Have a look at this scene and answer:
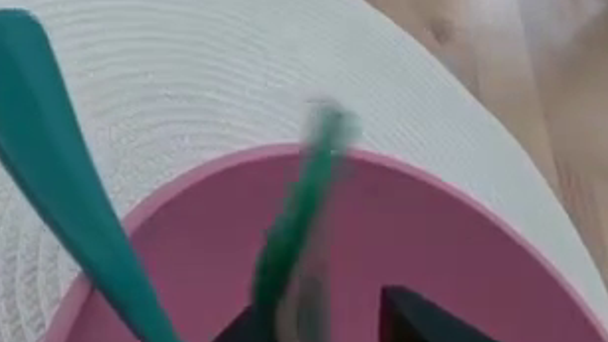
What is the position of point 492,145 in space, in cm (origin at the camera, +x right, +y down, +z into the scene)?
(9.3, -1.2, 32.3)

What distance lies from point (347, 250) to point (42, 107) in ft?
0.316

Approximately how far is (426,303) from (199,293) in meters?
0.069

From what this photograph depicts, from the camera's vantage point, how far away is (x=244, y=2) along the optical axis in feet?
0.947

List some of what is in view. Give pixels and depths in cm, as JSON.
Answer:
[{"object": "teal-handled spoon", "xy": [48, 159], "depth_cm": 9.3}]

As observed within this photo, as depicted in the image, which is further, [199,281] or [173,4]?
[173,4]

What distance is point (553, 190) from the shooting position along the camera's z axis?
0.332m

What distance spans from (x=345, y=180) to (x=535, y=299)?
6.2 centimetres

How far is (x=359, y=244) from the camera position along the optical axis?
170mm

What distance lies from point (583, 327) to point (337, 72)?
0.164 meters

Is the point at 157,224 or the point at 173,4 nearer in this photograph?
the point at 157,224

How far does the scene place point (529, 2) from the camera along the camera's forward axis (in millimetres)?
448

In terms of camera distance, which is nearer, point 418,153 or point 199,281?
point 199,281

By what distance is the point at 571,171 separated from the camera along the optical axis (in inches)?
13.89

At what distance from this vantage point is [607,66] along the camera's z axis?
453mm

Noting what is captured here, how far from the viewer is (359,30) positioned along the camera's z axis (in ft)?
1.056

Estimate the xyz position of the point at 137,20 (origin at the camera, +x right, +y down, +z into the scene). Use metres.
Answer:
(-0.065, -0.058, 0.249)

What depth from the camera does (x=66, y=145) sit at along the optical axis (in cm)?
9.5
